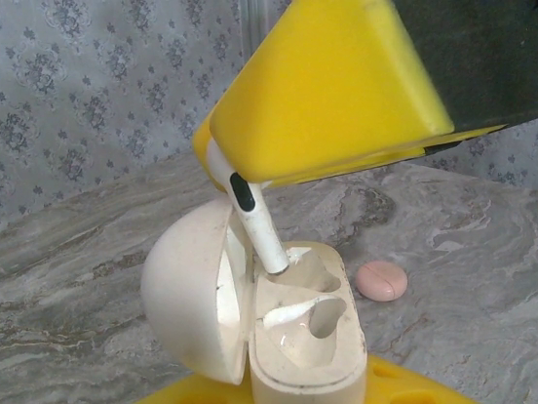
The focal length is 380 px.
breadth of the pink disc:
4.9 cm
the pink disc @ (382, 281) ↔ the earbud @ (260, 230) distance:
30.2 cm
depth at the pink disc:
36.3 cm
